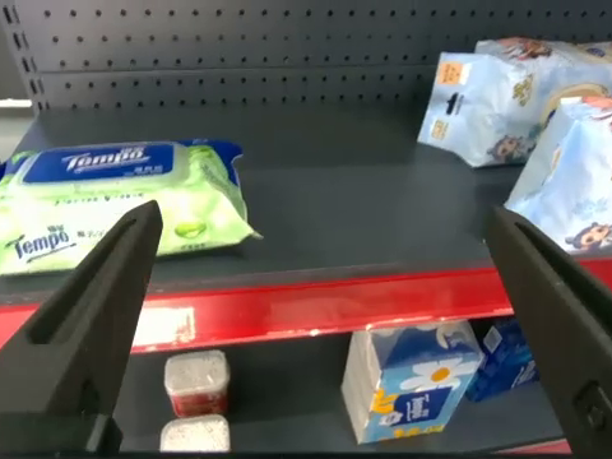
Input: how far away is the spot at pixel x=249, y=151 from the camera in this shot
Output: Roughly 432 millimetres from the viewpoint.
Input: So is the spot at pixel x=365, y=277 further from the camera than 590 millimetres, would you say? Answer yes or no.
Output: No.
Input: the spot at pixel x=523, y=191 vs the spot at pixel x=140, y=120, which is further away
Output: The spot at pixel x=140, y=120 is deeper.
